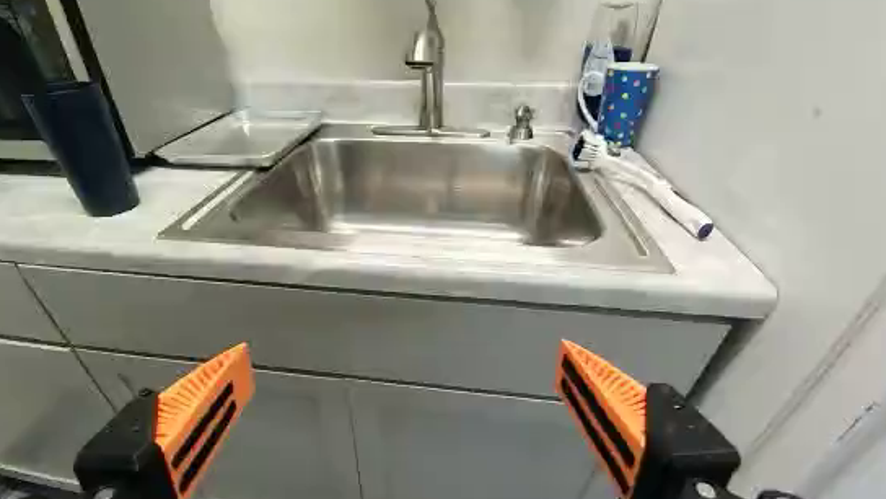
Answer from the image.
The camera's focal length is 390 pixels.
What gripper opening do I need for the blue dotted cup at (627, 105)?
8.0 centimeters
how far away is the steel sink from the camera in this shot
88.6 centimeters
Depth to the white brush, please.
57.2 centimeters
how far the steel sink from the blue dotted cup at (627, 105)
45.5 centimeters
I need the actual distance from the dark blue cup at (83, 149) to the microwave, not the on-screen one.
26.2 centimeters
